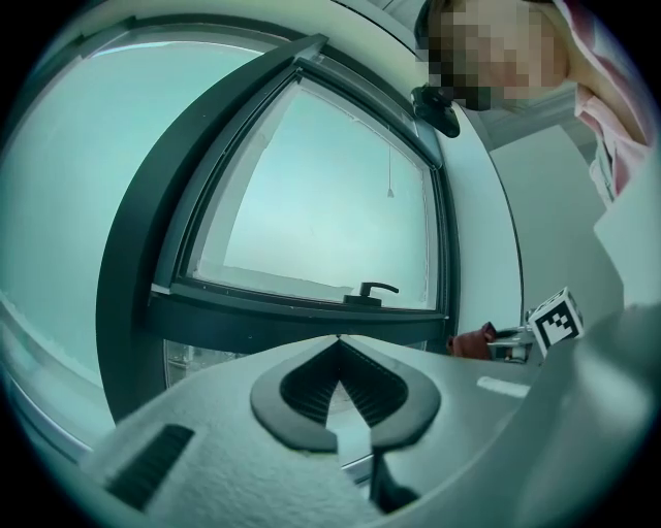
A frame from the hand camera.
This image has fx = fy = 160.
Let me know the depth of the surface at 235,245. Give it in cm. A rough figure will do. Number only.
29
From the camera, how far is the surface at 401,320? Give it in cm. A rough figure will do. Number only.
40
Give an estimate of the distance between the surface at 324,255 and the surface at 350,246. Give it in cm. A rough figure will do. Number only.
8
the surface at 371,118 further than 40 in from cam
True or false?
False.
